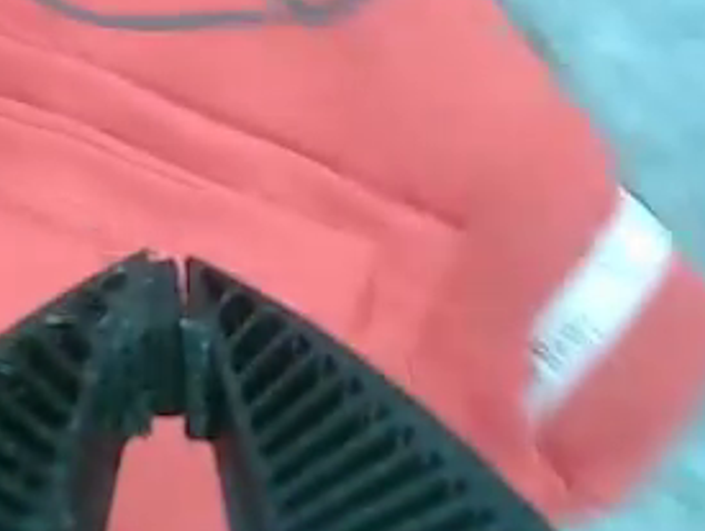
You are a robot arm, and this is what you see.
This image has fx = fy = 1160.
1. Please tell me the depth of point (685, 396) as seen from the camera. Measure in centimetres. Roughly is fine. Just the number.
22
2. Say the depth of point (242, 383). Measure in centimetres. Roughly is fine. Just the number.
11
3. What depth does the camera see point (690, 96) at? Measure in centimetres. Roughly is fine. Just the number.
23
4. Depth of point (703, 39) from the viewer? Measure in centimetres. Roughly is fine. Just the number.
23
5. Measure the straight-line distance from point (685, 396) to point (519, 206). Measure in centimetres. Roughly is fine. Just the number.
5
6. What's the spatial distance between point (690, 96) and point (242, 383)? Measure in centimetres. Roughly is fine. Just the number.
15
